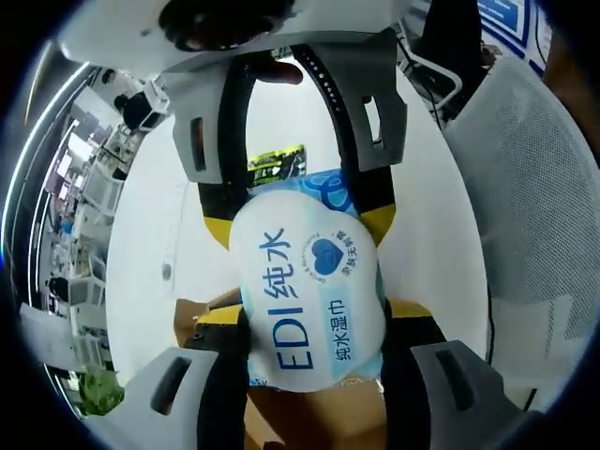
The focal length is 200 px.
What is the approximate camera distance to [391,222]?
0.101m

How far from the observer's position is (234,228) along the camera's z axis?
3.97 inches

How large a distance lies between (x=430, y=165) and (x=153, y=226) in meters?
0.652

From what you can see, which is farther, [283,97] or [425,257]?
[283,97]

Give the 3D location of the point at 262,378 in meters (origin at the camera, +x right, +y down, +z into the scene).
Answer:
(-0.024, 0.086, 0.078)

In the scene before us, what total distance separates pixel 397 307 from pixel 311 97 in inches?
17.66

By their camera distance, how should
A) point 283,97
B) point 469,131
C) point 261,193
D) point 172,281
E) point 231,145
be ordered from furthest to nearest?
point 283,97 > point 172,281 > point 469,131 > point 261,193 > point 231,145

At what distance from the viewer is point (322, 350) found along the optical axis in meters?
0.078

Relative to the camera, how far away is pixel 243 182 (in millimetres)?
97

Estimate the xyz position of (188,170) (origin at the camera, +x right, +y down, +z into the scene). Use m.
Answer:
(-0.059, -0.023, 0.083)

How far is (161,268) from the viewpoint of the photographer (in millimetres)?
364

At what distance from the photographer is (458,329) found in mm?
179

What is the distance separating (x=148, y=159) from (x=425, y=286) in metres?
0.951

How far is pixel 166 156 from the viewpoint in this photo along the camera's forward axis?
53.0 cm

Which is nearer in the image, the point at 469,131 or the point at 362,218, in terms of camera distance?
the point at 362,218

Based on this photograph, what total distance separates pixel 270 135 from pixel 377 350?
406 mm

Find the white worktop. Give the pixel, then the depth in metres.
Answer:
(150,234), 0.419 metres

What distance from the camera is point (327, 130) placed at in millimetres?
346
